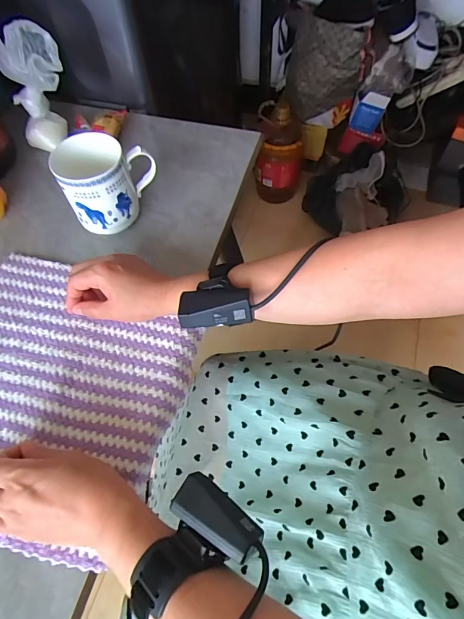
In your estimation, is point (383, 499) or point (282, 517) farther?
point (282, 517)

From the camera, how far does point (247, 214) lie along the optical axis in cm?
126.2

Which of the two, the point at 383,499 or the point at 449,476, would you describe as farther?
the point at 383,499

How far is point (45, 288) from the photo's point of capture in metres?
0.460

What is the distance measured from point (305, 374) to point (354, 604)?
0.246m

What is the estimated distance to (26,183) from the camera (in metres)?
0.555

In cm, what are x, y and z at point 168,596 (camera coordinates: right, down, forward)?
(-4.2, 19.1, 24.8)

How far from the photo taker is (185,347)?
42.5 cm

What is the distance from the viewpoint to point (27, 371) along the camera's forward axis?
1.335 ft

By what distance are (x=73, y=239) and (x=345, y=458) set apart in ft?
1.437

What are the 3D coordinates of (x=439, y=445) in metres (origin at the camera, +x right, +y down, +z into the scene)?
(0.177, 0.115, 0.318)

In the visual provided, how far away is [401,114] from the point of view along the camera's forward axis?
1161 millimetres

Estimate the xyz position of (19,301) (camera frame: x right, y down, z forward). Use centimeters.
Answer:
(-25.8, -1.0, 45.3)

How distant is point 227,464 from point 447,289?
38.2cm

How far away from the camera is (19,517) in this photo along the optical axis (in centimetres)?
30.1

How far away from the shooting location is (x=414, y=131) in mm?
1139

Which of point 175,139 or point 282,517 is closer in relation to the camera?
point 282,517

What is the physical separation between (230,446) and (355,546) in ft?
0.732

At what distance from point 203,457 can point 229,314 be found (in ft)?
0.945

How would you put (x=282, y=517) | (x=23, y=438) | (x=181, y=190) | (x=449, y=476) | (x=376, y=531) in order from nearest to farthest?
(x=449, y=476) < (x=376, y=531) < (x=23, y=438) < (x=282, y=517) < (x=181, y=190)

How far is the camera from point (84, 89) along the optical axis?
0.621 m

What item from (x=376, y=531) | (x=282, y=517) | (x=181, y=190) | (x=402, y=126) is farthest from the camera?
(x=402, y=126)

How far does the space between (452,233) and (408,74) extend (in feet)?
3.115
